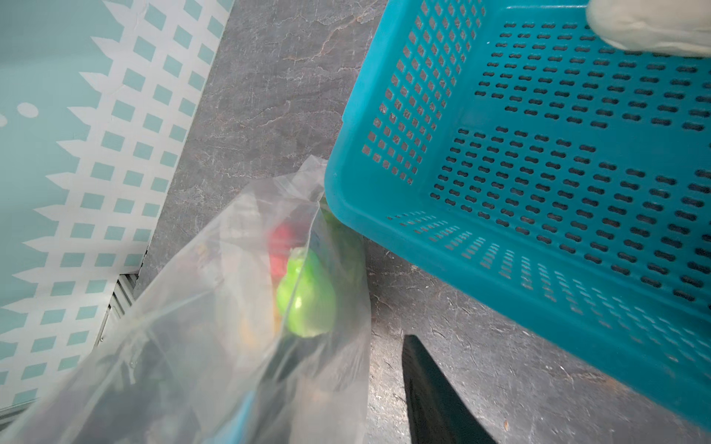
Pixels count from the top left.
the teal basket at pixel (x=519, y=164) up/down from approach axis (gripper frame): up by 2.7 centimetres
the teal basket lateral offset from jaws: right by 14.6 centimetres
end effector to the teal basket axial: 14.2 centimetres
